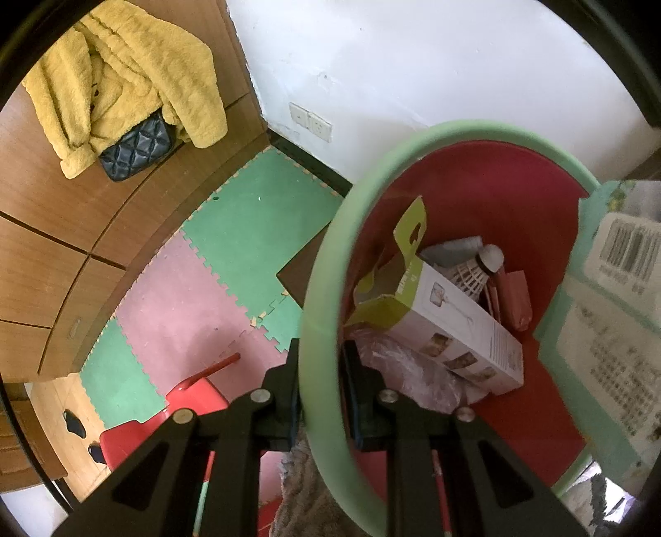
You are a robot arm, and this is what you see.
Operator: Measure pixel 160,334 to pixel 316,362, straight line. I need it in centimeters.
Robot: ~103.2 cm
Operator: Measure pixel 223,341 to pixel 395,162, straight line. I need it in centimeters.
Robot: ~86.9 cm
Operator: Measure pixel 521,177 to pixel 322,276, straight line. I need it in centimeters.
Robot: ~16.0 cm
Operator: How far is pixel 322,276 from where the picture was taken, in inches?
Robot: ~3.5 in
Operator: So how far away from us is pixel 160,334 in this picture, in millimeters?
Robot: ~864 mm
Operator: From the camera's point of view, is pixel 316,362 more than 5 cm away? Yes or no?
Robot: yes
